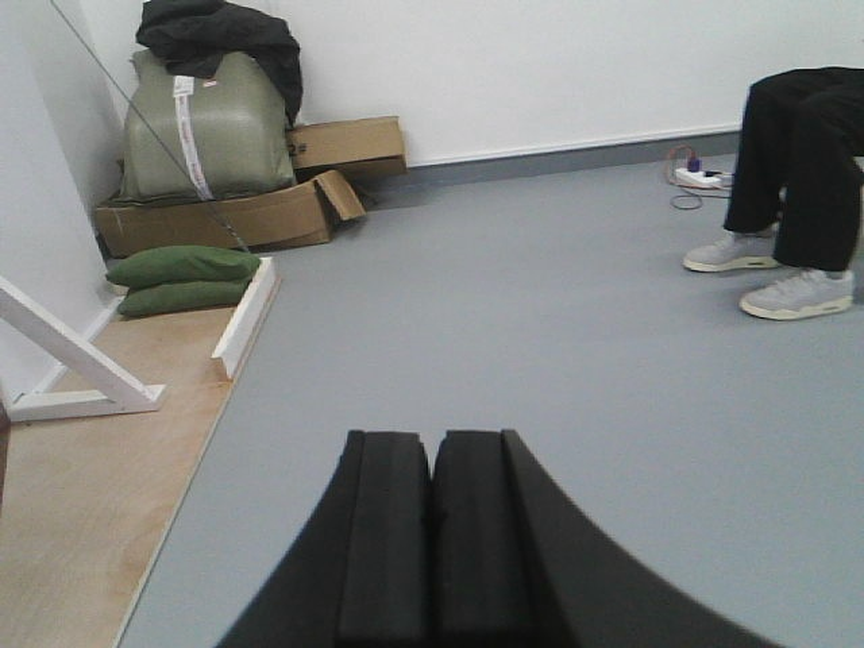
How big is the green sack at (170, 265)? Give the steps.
True size ≈ 47.7 cm
Edge pixels: (108, 271), (258, 258)
Apparent size = √((258 − 108)² + (271 − 258)²) = 151 px
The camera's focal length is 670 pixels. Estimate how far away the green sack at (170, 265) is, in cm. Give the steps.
Distance from the camera = focal length × true size / apparent size = 670 × 47.7 / 151 = 211.6 cm
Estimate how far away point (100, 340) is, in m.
2.129
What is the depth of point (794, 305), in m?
1.803
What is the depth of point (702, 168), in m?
2.901
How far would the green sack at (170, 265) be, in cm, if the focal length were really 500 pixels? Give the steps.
Distance from the camera = focal length × true size / apparent size = 500 × 47.7 / 151 = 157.9 cm
